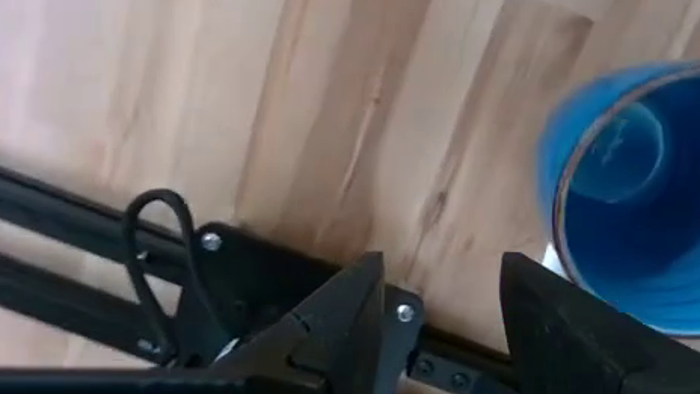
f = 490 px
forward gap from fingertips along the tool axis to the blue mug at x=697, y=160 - 4.5 inches
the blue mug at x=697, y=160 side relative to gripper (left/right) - Right
